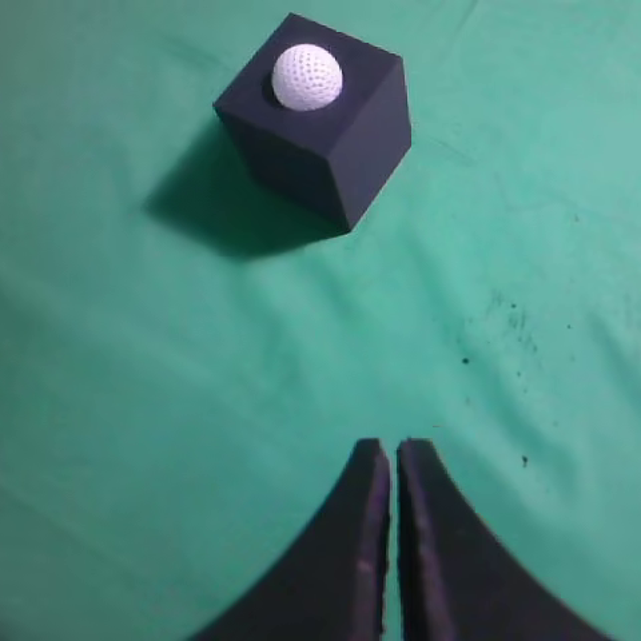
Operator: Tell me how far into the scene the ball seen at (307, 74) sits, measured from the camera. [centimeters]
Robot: 36.5
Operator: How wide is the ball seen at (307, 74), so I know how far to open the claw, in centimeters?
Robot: 3.9
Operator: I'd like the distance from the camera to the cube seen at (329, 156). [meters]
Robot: 0.359
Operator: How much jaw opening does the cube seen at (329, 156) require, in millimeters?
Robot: 114
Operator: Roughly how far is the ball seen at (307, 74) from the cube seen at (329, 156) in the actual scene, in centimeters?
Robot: 4.9
